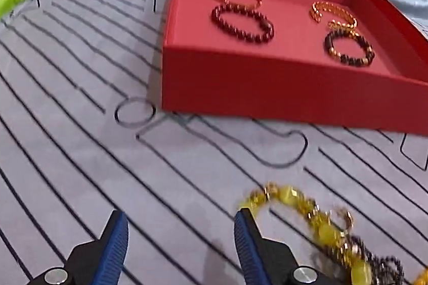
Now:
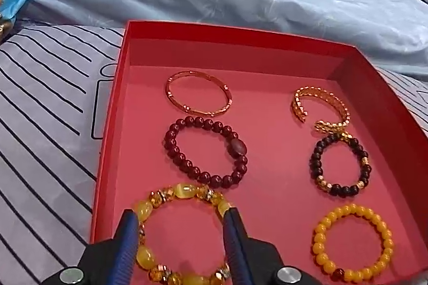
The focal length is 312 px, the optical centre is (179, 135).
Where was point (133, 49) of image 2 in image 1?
out of view
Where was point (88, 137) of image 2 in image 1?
[151, 11]
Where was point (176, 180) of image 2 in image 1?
[220, 35]
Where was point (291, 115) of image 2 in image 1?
[309, 17]
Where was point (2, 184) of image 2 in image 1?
[81, 33]
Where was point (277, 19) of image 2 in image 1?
out of view
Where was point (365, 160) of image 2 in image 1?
[369, 48]
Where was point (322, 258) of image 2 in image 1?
hidden
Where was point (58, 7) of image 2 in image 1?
out of view
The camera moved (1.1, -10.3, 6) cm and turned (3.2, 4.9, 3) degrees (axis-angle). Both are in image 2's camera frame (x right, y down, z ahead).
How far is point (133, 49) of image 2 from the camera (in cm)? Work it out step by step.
In image 1: out of view, so can't triangulate
Estimated depth ≈ 28.0 cm
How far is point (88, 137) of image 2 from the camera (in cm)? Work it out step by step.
In image 1: (151, 11)
Lens distortion: too large to triangulate
Estimated depth ≈ 22.7 cm
